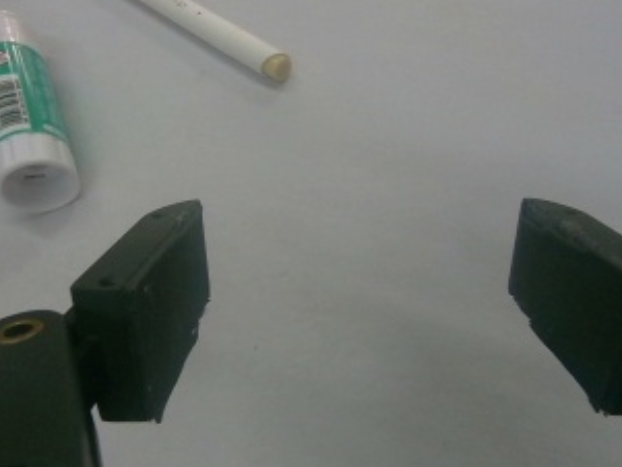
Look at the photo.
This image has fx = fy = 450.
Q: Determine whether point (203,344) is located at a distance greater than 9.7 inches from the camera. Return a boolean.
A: false
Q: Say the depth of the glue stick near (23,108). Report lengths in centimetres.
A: 16.2
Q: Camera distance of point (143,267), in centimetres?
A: 7.5
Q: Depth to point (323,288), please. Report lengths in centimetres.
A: 14.3
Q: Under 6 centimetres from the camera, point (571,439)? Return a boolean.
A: false
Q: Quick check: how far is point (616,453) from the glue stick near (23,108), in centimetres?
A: 21.3
